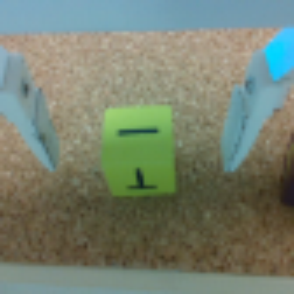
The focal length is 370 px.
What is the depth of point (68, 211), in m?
0.198
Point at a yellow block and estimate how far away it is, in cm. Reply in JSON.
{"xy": [145, 152], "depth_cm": 16.4}
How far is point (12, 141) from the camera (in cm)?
22.6
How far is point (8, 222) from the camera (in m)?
0.197
